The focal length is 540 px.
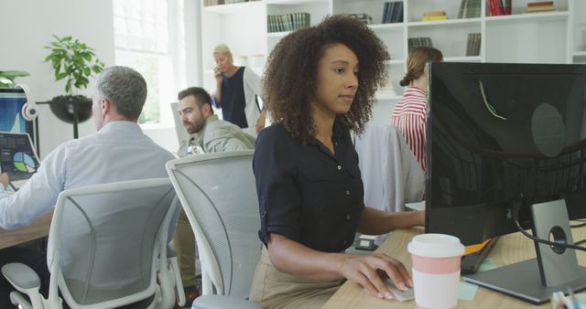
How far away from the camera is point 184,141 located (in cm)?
398

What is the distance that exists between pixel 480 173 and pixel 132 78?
1522mm

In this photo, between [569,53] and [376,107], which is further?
[376,107]

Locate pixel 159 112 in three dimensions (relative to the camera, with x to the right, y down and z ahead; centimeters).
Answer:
(-141, -44, 577)

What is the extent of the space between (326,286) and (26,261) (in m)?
1.26

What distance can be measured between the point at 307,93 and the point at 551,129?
22.6 inches

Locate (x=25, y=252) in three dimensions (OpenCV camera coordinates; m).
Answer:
(-1.00, 0.37, 2.04)

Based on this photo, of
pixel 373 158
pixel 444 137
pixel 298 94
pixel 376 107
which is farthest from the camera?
pixel 376 107

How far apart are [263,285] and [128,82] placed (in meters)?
1.13

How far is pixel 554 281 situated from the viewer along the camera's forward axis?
0.97 metres

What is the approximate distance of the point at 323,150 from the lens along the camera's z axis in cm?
133

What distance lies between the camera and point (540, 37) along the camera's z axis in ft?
16.3

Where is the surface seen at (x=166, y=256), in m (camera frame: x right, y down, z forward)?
(-0.46, 0.37, 1.98)

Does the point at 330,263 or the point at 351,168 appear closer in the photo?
the point at 330,263

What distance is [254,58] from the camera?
571 cm

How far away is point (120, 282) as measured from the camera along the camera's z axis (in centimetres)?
185

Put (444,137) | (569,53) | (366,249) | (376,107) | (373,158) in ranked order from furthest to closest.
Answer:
(376,107) > (569,53) > (373,158) > (366,249) > (444,137)

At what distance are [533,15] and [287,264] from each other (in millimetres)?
4345

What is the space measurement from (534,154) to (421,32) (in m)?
4.50

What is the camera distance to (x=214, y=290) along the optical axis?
153cm

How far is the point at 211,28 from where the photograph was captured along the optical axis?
6.09 meters

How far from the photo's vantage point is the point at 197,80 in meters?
6.09

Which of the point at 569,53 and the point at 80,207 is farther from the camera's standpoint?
the point at 569,53
